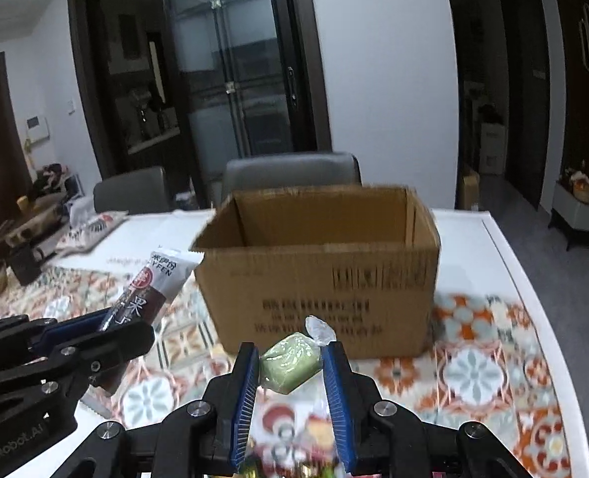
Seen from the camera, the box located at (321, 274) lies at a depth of 0.265 m.
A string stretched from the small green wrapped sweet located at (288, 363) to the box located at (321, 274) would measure 0.158 m.
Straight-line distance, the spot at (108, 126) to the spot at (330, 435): 2.255 m.
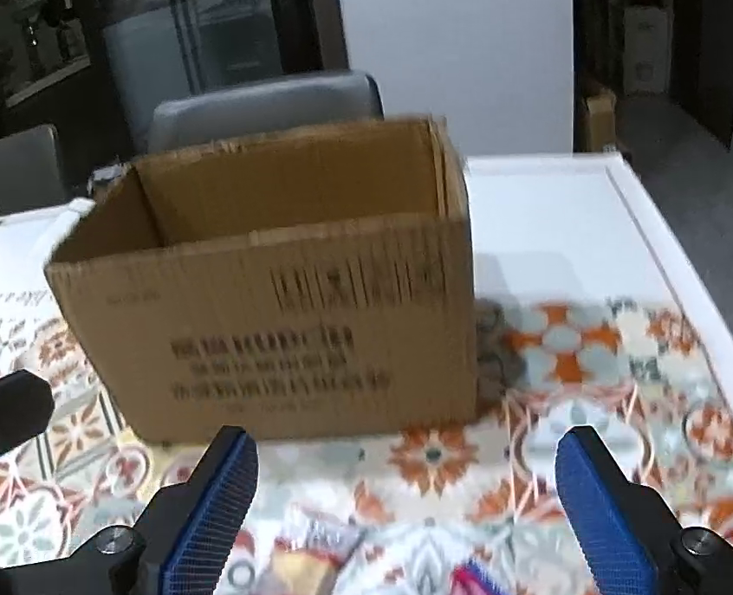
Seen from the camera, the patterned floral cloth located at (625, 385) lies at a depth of 0.327 m.
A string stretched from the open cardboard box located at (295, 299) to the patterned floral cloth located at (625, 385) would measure 0.226 m.
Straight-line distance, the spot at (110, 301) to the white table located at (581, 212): 0.445 m.
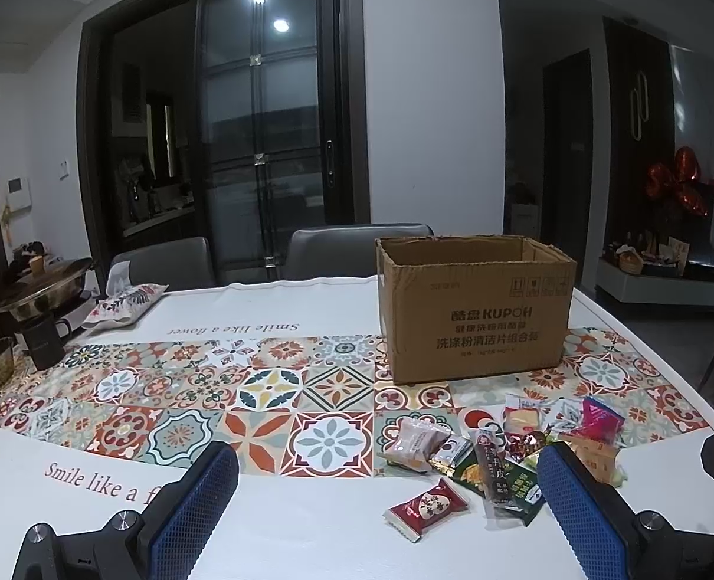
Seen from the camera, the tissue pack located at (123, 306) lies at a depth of 0.684 m.
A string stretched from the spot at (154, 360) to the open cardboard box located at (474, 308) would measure 0.511 m.
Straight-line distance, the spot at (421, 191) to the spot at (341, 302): 0.979 m.
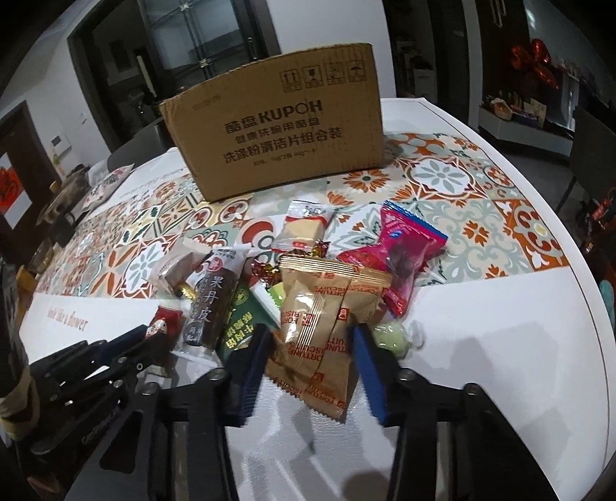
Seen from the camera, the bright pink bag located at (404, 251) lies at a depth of 0.146 m.
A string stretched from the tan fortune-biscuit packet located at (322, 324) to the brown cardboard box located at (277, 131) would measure 0.204 m.
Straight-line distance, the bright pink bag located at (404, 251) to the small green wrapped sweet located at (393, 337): 0.056 m.
